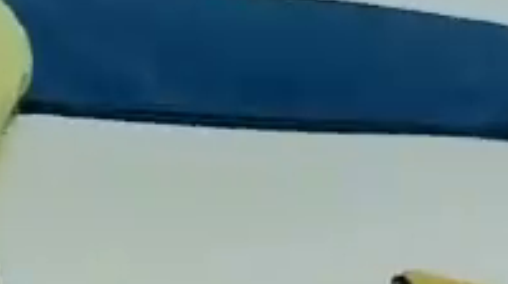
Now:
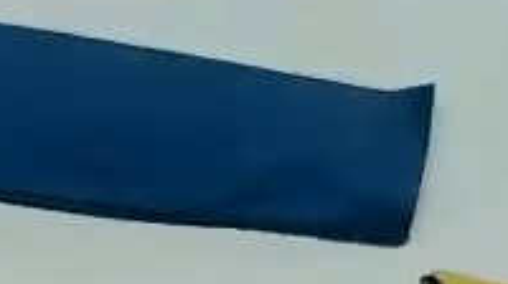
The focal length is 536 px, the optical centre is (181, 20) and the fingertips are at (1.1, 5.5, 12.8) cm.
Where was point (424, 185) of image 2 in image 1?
out of view
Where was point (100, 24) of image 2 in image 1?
out of view
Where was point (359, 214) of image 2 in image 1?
out of view
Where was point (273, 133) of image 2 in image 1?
[436, 60]
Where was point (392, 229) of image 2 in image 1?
out of view
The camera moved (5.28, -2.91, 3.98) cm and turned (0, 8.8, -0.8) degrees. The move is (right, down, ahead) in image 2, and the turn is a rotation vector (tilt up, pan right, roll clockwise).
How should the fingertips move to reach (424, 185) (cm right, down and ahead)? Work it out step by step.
In image 1: out of view, so can't triangulate
Depth by eye ≈ 20.8 cm
Right of the camera ≈ 10.5 cm
Down from the camera ≈ 7.2 cm
From the fingertips = (right, down, depth) - fingertips = (10.5, 7.2, 20.8) - (1.1, 5.5, 12.8) = (9.4, 1.7, 8.0) cm
Between the fingers? no
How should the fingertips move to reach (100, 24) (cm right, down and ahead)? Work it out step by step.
In image 1: out of view, so can't triangulate
Depth by eye ≈ 34.1 cm
Right of the camera = (x - centre x) · depth / focal length = (100 - 181) · 34.1 / 536 = -5.2 cm
Down from the camera = (y - centre y) · depth / focal length = (24 - 20) · 34.1 / 536 = 0.3 cm
From the fingertips = (right, down, depth) - fingertips = (-5.2, 0.3, 34.1) - (1.1, 5.5, 12.8) = (-6.3, -5.2, 21.3) cm
Between the fingers? no
